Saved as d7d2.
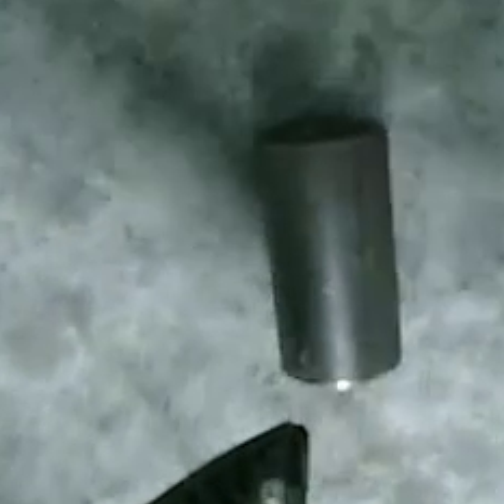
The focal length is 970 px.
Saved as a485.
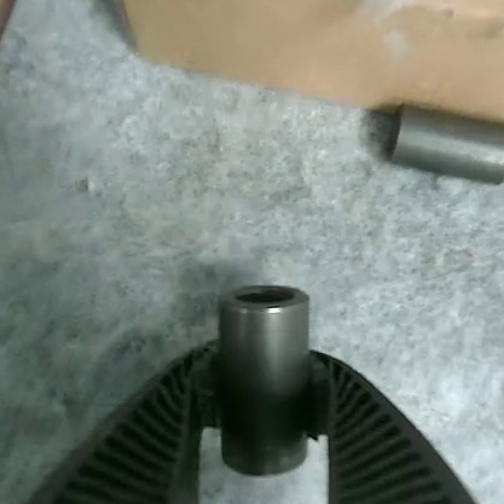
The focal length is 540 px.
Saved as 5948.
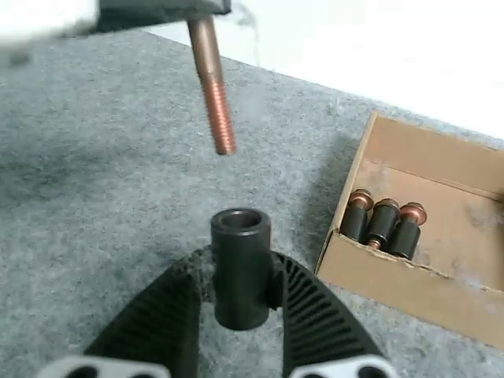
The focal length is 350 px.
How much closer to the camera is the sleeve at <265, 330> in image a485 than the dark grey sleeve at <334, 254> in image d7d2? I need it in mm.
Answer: 28 millimetres.
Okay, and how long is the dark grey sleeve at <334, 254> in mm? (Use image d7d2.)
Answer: ~39 millimetres.
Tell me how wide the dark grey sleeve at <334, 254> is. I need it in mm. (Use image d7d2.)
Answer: ~18 millimetres.
